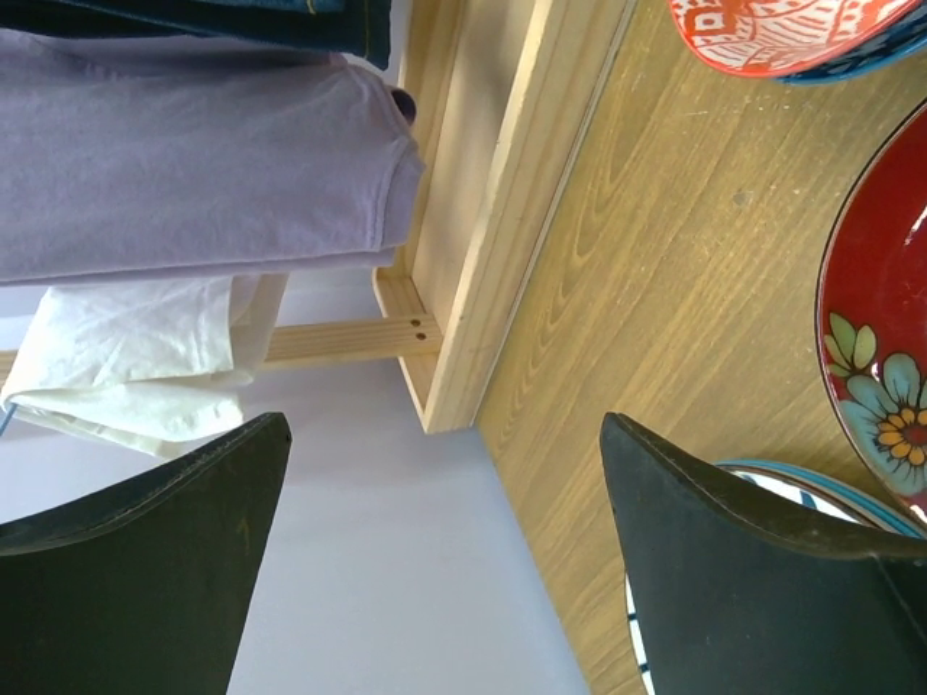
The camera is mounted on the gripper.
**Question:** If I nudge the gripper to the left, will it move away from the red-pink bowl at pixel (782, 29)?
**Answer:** yes

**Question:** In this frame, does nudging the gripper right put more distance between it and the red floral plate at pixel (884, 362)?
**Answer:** no

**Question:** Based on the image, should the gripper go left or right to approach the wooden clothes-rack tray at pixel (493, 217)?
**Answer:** right

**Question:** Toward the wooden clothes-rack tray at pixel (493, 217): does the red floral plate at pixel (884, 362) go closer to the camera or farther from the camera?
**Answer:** farther

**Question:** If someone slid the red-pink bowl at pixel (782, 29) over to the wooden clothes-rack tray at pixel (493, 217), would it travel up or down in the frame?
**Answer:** down

